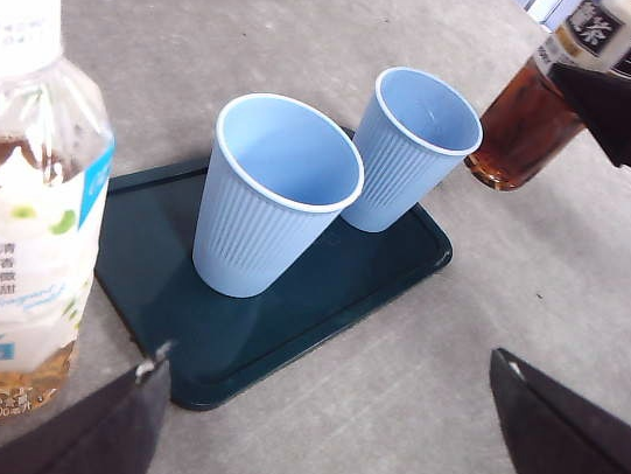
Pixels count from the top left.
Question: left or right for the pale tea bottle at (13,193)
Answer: Left.

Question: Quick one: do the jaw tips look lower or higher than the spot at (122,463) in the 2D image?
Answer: Higher.

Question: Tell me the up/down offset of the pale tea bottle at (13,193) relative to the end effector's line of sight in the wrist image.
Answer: 3.3 centimetres up.

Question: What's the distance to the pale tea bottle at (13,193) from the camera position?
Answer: 14.0 centimetres.

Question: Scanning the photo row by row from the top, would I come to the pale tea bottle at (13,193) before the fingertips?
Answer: Yes.

